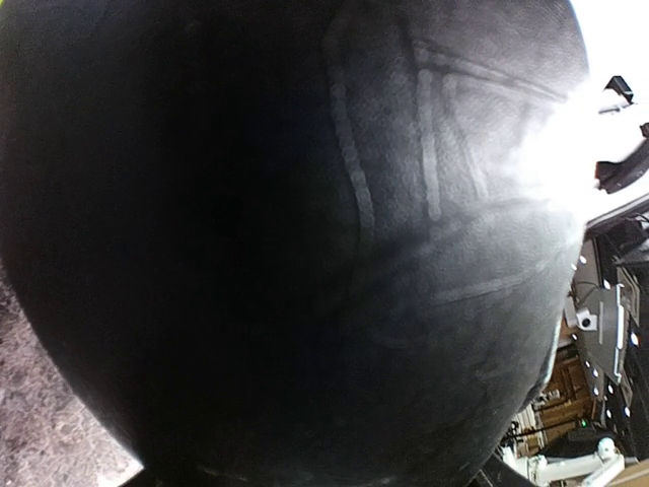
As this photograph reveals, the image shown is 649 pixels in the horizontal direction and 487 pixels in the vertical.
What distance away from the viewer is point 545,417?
3.138 m

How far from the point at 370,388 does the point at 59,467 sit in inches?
7.06

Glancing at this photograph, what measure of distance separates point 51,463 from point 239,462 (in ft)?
0.509

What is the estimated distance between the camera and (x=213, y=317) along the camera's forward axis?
44 mm

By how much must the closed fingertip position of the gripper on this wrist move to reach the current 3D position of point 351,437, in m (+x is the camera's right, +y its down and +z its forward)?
(0.003, -0.025, -0.045)

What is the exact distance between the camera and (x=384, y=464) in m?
0.050

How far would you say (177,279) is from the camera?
0.043m

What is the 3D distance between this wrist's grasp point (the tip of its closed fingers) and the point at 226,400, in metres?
0.059

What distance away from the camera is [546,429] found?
283.8cm

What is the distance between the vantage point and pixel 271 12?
0.107 ft

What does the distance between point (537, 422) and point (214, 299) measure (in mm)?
4567

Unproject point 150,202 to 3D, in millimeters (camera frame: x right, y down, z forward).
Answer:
(-21, -5, 41)

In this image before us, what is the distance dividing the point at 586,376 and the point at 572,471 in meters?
3.477

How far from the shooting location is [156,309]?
4.4 cm

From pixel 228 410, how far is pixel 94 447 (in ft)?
0.535

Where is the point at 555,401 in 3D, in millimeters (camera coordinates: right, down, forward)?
(2843, 1856, 3169)

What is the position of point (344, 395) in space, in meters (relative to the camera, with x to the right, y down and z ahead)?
(0.004, 0.021, 0.045)

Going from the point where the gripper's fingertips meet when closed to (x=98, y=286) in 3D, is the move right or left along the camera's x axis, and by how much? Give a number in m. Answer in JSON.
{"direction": "left", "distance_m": 0.034}

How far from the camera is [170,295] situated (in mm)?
44

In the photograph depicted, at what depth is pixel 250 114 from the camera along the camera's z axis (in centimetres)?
3.9

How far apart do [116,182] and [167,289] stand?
16mm
